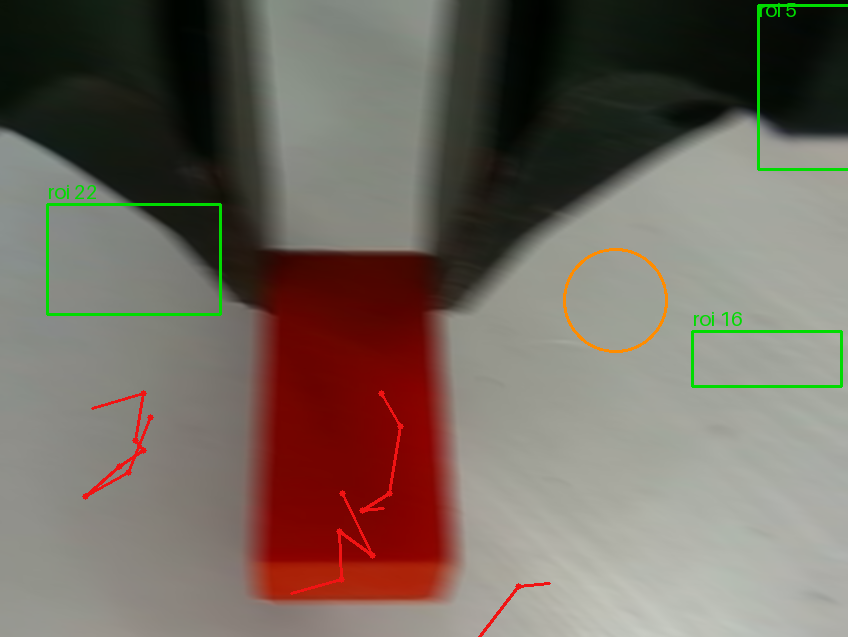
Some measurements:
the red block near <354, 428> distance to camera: 12 cm
